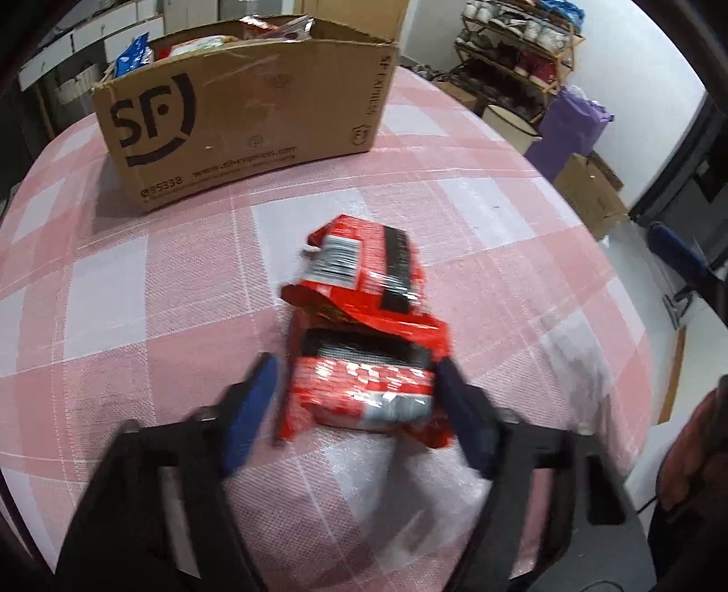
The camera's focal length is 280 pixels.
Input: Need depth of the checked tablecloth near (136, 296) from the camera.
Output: Around 14.0 cm.
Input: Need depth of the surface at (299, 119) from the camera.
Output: Around 16.5 cm.
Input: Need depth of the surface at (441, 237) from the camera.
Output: Around 19.9 cm.
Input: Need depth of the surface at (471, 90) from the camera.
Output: Around 121.3 cm.
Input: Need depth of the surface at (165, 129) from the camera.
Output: Around 11.7 cm.
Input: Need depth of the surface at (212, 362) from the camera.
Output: Around 13.2 cm.
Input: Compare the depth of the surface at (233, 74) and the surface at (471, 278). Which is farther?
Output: The surface at (471, 278) is deeper.
